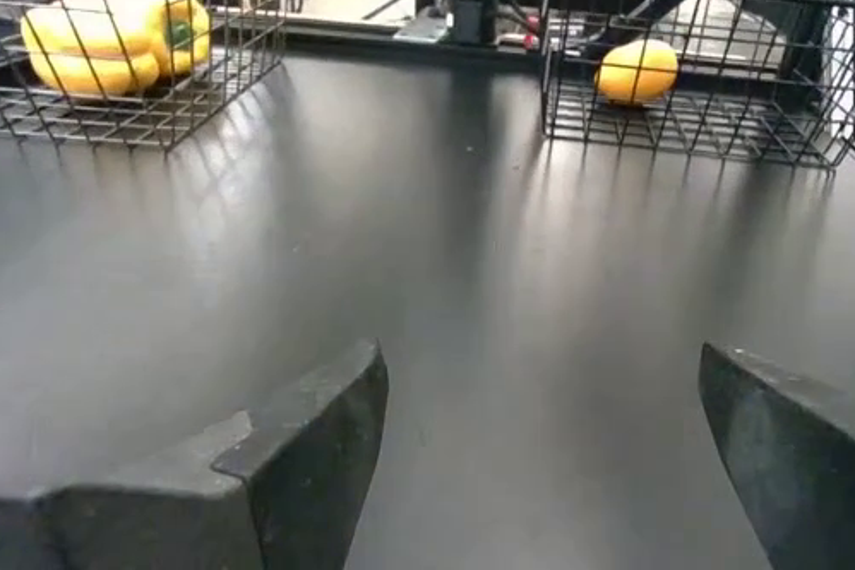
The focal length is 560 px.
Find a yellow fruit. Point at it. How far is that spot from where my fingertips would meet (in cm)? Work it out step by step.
Where the fingertips would meet: at (547, 366), depth ~ 11.0 cm
Yellow fruit: at (638, 72), depth ~ 48.1 cm
Forward = object depth - fingertip depth = 48.1 - 11.0 = 37.1 cm
Right of the fingertips ~ 11.3 cm
Down from the fingertips ~ -19.0 cm
Distance = sqrt(forward**2 + right**2 + down**2) = sqrt(37.1**2 + 11.3**2 + (-19.0)**2) = 43.2 cm
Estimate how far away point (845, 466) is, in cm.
6.8
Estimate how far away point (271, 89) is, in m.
0.50
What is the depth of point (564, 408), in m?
0.22
